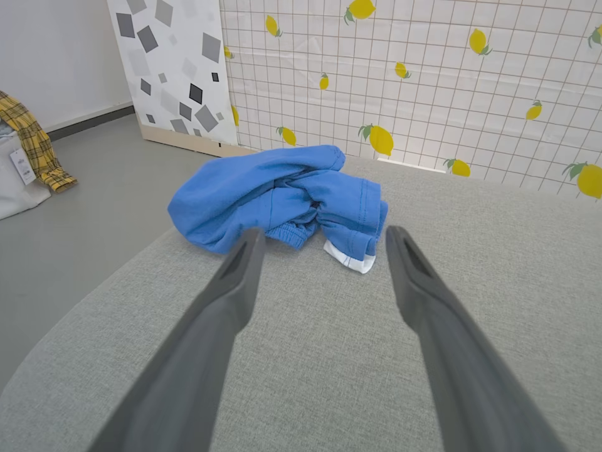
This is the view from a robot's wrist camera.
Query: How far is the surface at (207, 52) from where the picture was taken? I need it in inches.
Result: 41.6 inches
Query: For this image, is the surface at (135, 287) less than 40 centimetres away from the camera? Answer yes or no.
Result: yes
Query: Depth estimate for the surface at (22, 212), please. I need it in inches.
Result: 41.5 inches
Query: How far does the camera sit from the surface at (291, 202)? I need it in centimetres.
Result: 30.2 centimetres
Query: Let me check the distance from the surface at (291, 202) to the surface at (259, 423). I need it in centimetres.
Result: 18.3 centimetres
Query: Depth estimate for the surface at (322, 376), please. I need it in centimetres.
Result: 21.7 centimetres
